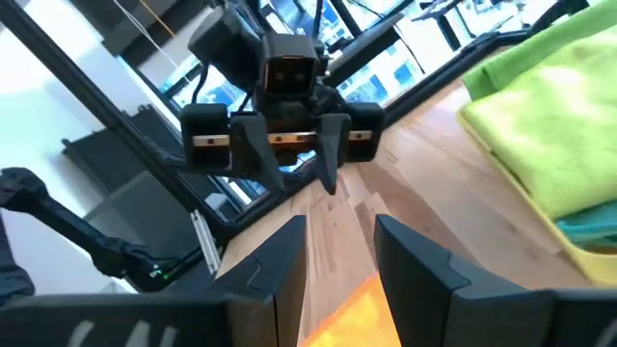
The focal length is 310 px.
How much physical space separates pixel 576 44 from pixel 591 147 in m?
0.120

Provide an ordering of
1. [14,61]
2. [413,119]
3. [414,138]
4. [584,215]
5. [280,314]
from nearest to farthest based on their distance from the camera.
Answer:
[280,314] < [584,215] < [414,138] < [413,119] < [14,61]

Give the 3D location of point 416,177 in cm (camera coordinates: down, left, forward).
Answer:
(0.4, -14.3, 43.3)

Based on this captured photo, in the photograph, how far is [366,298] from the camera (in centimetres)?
28.7

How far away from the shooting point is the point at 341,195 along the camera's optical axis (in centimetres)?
54.8

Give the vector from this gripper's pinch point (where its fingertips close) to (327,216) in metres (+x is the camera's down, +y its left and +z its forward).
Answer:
(0.050, -0.012, 0.409)

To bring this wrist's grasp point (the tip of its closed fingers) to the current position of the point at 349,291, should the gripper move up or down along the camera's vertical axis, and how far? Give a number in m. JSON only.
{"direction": "down", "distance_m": 0.107}

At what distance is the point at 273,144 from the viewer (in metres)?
0.279

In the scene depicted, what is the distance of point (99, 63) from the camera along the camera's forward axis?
2.566 meters

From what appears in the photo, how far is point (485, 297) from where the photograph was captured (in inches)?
2.18

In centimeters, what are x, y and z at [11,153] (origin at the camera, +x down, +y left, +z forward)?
(-14.2, 200.0, 204.9)

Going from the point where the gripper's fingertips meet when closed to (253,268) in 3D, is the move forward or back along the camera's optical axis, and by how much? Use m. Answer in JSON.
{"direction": "back", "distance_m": 0.042}

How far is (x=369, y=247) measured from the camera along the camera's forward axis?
0.378 meters

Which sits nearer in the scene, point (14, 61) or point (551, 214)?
point (551, 214)

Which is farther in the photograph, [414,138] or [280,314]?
[414,138]

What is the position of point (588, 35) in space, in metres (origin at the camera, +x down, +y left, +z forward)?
(-0.129, -0.253, 0.286)

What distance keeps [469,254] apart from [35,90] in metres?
3.161

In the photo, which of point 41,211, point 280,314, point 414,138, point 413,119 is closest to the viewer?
point 280,314

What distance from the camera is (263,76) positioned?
259 millimetres

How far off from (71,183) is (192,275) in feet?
6.916

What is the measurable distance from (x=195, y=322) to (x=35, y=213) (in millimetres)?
930

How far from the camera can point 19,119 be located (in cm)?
218.9

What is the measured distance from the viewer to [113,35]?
2532 millimetres

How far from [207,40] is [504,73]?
295 millimetres

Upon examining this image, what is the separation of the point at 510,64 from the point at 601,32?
0.232 ft

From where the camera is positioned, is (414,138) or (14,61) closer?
(414,138)

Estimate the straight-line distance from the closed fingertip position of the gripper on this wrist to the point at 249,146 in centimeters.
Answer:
15.5
